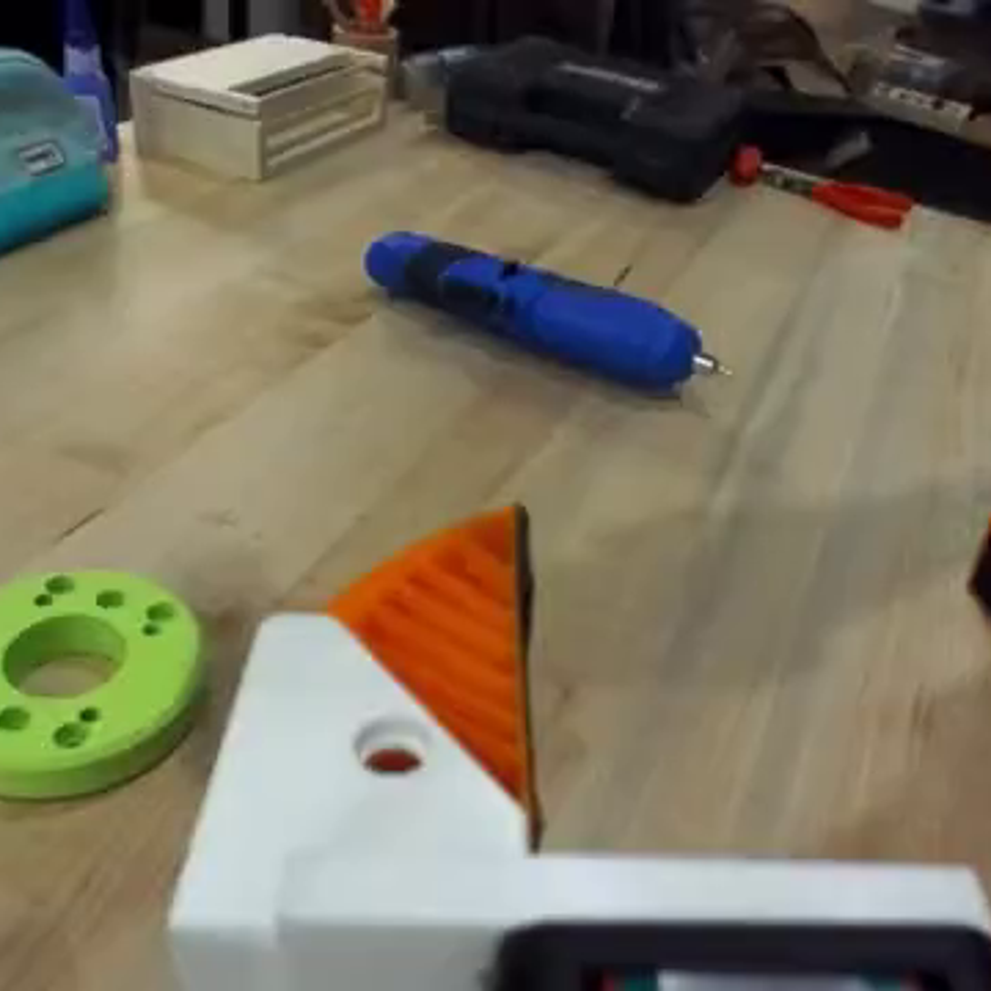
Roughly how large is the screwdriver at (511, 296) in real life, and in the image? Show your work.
Real size ≈ 22.4 cm
Edges: (369, 245), (724, 374)
Size in the image = √((724 - 369)² + (374 - 245)²) = 378 px
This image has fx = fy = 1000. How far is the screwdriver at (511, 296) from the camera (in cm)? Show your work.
Distance from the camera = focal length · real size / size in the image = 1000 · 22.4 / 378 = 59.3 cm
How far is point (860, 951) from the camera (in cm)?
10.7
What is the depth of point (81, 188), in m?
0.637
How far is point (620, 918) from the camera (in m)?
0.099
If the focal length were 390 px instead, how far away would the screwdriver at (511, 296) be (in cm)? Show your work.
Distance from the camera = focal length · real size / size in the image = 390 · 22.4 / 378 = 23.1 cm
